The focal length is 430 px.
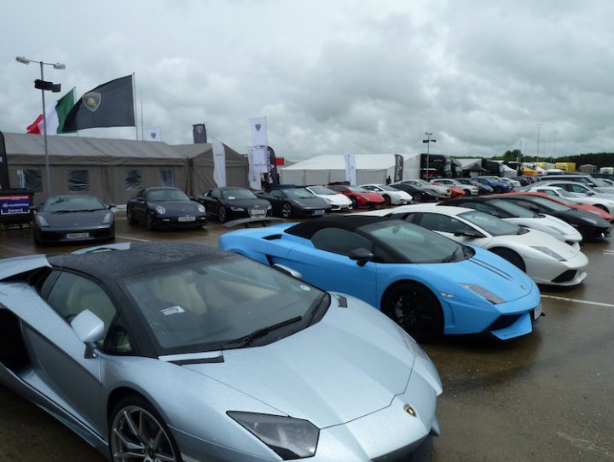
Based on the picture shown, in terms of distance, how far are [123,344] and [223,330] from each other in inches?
19.8

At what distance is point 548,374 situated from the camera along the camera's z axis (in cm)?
349

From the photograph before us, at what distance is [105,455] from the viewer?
7.29 ft

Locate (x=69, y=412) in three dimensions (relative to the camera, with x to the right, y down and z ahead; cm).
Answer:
(-134, 103, 245)

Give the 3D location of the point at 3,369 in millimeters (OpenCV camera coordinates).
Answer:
(-2022, 921, 2893)

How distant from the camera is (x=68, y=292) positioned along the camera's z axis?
2.71 m

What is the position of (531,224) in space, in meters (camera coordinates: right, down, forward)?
(4.33, -0.13, 8.37)

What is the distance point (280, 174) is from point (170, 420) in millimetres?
41036

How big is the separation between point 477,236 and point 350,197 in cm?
1536

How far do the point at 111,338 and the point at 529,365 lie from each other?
10.7 feet

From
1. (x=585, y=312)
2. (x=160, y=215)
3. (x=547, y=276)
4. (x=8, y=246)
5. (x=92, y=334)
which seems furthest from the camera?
(x=160, y=215)

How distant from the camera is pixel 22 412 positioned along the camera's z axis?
2.93m

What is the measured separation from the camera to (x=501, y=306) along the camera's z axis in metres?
3.76

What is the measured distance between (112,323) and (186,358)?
1.74ft

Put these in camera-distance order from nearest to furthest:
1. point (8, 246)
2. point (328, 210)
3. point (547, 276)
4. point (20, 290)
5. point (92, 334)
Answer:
point (92, 334) < point (20, 290) < point (547, 276) < point (8, 246) < point (328, 210)

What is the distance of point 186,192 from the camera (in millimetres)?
22797

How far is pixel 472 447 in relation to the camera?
2541 millimetres

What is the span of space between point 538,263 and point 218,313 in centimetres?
513

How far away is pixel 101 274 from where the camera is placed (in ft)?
8.32

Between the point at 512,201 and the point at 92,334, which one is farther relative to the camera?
the point at 512,201

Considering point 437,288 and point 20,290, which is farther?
point 437,288

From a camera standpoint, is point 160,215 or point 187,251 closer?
point 187,251

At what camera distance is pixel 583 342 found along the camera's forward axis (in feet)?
13.7
